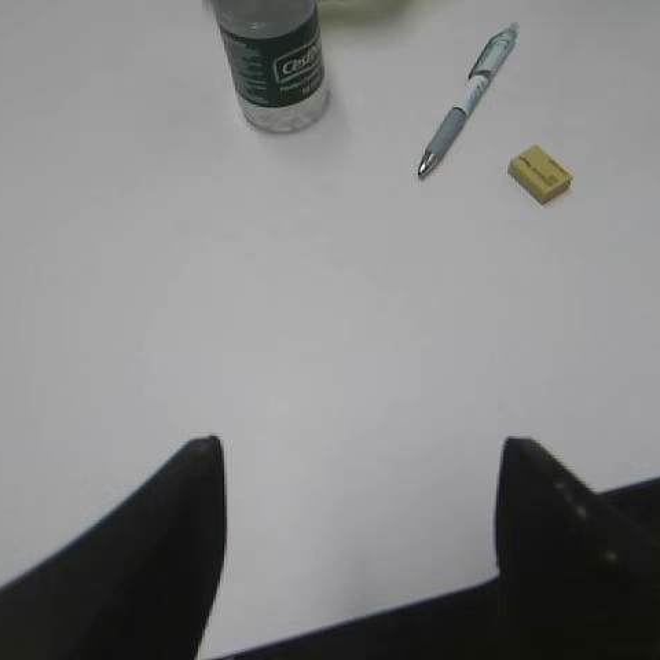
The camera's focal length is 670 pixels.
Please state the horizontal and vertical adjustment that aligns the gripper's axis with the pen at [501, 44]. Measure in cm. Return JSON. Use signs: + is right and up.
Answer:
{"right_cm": 10.0, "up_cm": 7.5}
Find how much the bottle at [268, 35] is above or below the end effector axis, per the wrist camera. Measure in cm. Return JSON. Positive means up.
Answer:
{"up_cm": 8.0}
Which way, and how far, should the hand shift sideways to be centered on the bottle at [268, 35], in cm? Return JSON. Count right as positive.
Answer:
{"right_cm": -4.6}
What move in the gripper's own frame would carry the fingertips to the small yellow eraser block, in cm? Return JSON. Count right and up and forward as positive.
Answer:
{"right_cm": 10.8, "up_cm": 0.7, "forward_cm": 30.8}
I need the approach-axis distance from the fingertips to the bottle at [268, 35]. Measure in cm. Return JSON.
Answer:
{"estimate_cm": 30.0}
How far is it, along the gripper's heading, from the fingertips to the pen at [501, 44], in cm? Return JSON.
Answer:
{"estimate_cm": 39.1}
